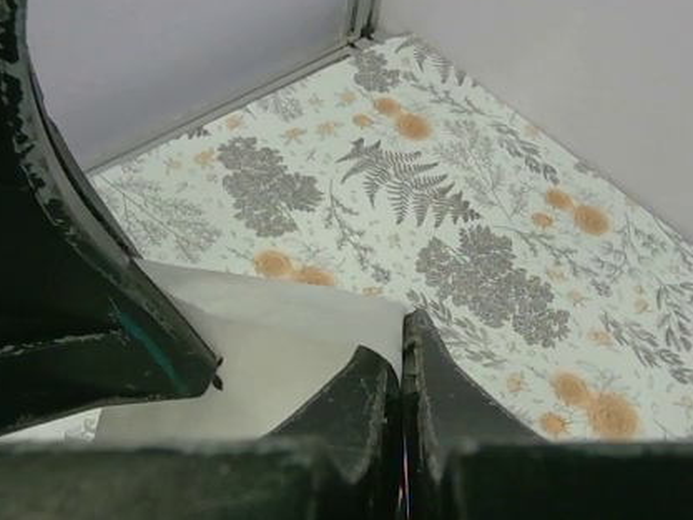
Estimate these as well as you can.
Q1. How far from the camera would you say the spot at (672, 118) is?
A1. 609 mm.

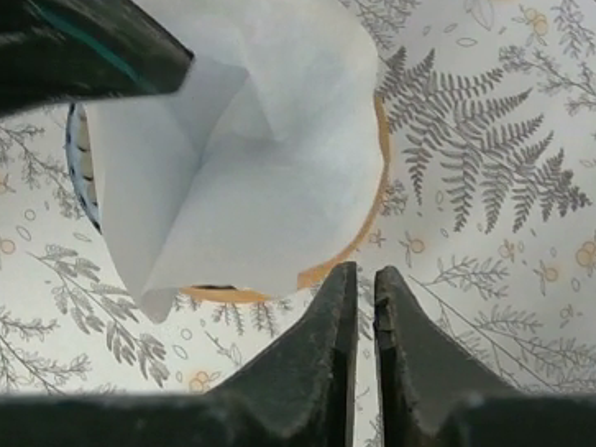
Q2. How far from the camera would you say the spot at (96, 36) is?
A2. 124 mm.

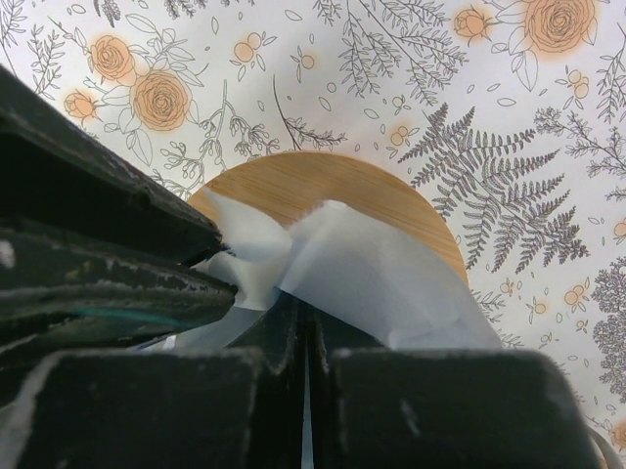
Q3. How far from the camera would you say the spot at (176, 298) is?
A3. 70 mm.

